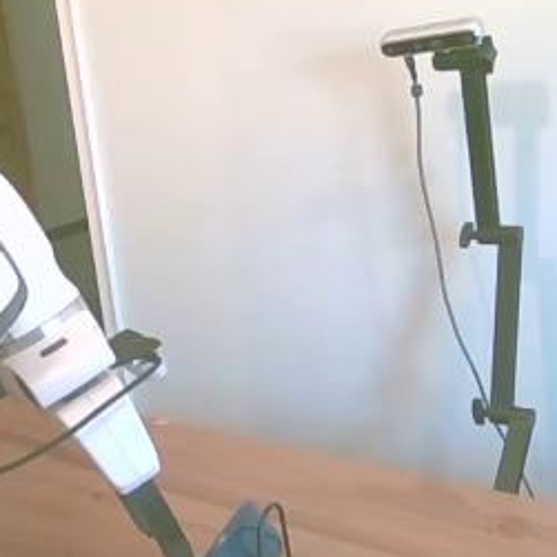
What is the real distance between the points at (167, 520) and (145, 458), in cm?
8.2
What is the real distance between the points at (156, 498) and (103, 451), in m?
0.080
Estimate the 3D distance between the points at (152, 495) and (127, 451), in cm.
6.7
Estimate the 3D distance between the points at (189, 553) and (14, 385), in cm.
18.9
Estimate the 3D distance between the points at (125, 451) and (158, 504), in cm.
7.7
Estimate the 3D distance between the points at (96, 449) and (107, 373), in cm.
5.4
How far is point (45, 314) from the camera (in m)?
0.639
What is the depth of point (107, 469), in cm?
59.8
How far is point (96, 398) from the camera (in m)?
0.603
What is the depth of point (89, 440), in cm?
59.6
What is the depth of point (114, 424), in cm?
60.0
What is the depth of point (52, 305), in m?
0.643
